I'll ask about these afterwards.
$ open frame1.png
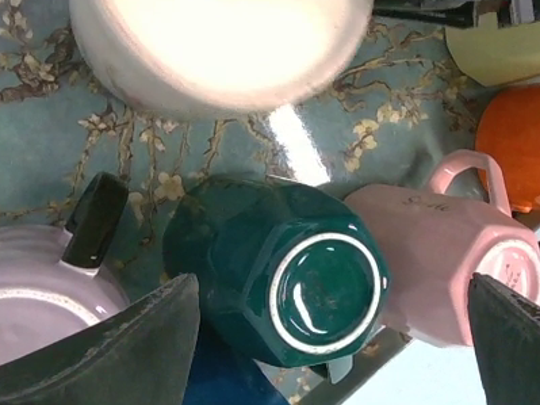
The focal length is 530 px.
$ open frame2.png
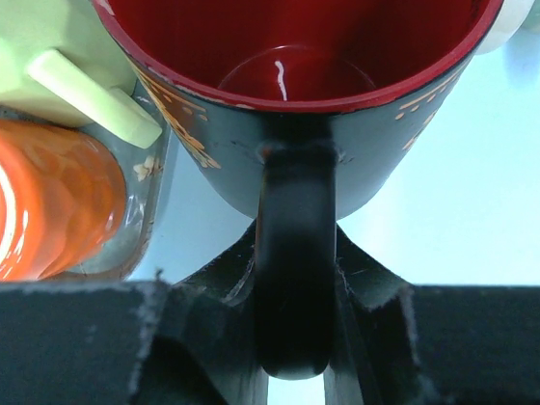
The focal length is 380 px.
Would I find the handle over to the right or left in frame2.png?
left
